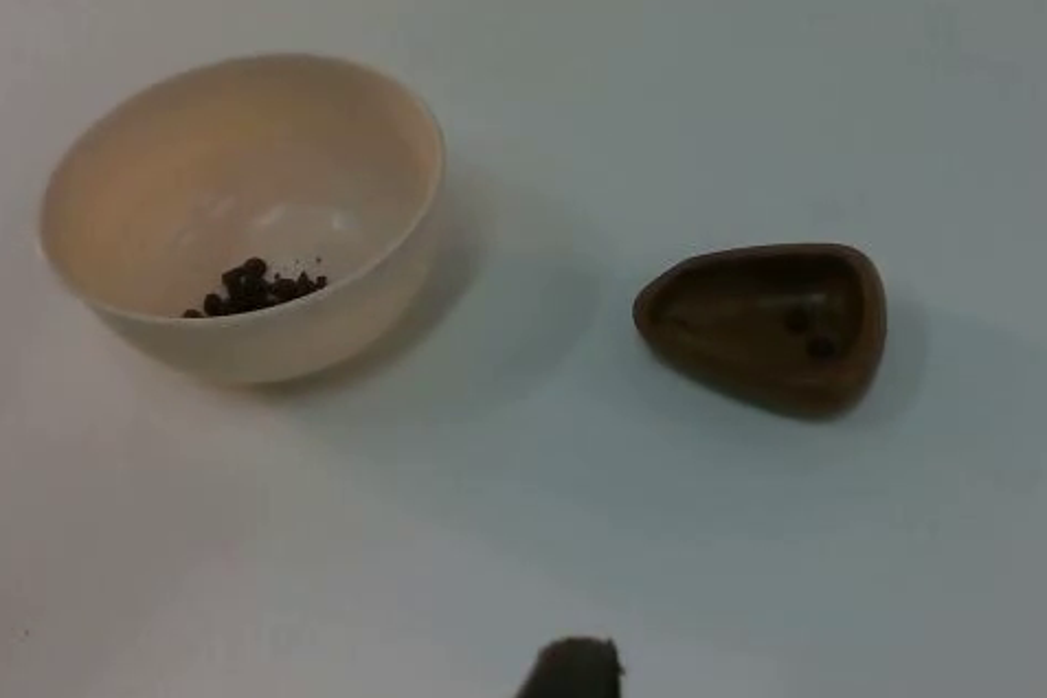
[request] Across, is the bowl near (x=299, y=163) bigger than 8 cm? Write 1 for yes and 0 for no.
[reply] 1
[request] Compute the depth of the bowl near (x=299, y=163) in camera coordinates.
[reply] Approximately 55.3 cm
